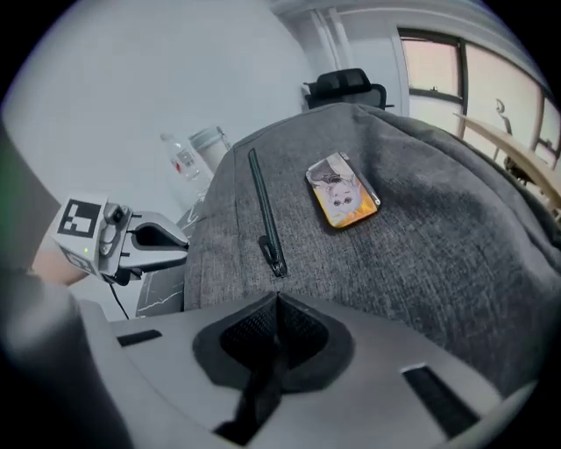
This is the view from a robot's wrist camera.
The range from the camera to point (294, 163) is 14.1 centimetres.
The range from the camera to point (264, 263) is 11.4 centimetres.
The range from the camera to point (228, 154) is 21.0 centimetres.
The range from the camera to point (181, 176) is 28.9 centimetres.
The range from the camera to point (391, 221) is 7.1 centimetres.
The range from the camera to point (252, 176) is 15.7 centimetres.
